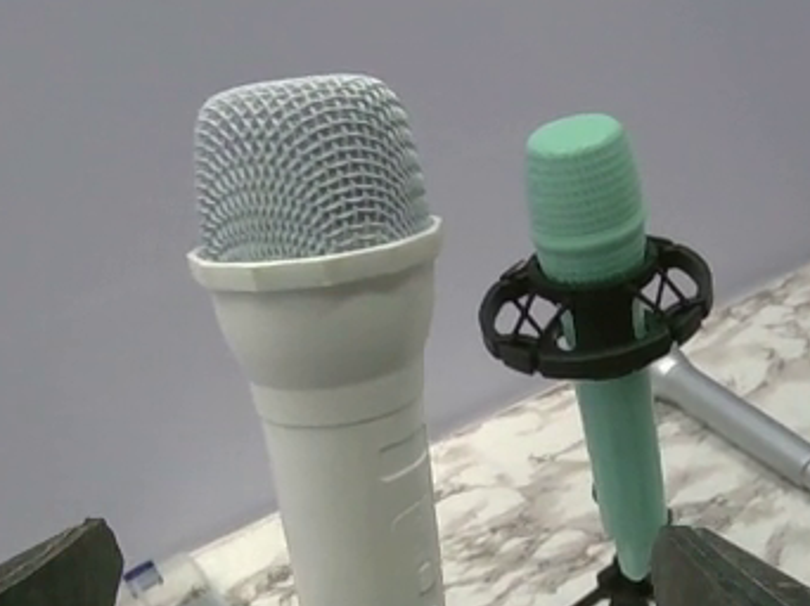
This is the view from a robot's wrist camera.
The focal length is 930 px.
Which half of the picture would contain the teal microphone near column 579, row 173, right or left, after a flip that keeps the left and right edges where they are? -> Right
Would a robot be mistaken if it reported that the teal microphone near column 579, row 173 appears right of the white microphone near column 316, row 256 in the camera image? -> No
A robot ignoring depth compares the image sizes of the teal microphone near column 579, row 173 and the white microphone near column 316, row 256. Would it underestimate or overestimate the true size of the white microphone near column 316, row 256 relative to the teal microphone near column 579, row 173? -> Overestimate
